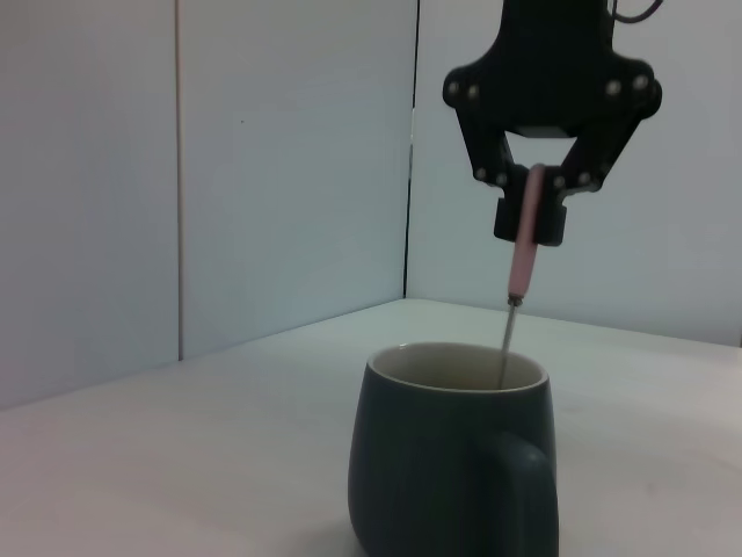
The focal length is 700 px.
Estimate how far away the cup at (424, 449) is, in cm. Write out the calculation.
Real size ≈ 8.4 cm
Opposite edges: (351, 449), (553, 449)
Size in pixels = 553 - 351 = 202 px
Depth = focal length * real size / size in pixels = 700 * 8.4 / 202 = 29.1 cm
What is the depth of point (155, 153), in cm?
56.7
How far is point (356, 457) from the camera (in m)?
0.30
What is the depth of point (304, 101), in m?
0.73
